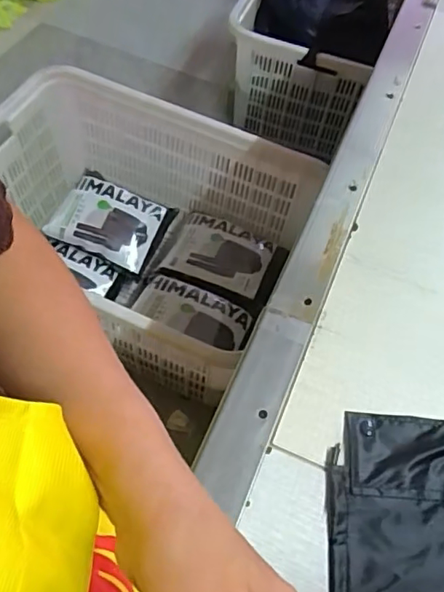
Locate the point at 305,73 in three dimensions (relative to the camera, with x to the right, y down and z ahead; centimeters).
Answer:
(24.1, -64.4, 153.0)

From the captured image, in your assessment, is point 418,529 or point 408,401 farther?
point 408,401

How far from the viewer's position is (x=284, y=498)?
429 millimetres

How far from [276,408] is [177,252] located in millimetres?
937

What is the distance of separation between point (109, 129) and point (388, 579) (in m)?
1.230

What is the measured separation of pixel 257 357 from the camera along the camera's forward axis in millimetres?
502

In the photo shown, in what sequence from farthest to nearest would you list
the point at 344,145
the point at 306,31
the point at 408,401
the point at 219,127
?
the point at 306,31
the point at 219,127
the point at 344,145
the point at 408,401

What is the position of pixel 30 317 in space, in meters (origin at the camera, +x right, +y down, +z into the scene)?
(-0.101, 0.011, 0.279)

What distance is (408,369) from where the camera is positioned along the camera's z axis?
0.504m

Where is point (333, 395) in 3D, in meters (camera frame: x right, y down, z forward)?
(0.100, 0.089, 0.481)

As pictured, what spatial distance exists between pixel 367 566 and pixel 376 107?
0.579m

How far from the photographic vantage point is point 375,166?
64.2 centimetres

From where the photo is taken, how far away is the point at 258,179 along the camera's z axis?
51.94 inches

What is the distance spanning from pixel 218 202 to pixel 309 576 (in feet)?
3.689

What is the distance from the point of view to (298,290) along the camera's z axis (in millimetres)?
539

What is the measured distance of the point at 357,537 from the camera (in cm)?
41.5

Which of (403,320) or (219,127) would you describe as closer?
(403,320)

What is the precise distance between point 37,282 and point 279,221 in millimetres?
1126

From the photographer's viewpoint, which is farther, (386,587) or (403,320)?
(403,320)

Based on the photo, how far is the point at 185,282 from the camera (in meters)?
1.300

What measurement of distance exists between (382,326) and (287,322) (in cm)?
9.7

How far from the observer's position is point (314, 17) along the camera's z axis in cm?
166.8

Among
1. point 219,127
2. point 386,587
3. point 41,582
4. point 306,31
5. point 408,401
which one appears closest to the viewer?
point 41,582
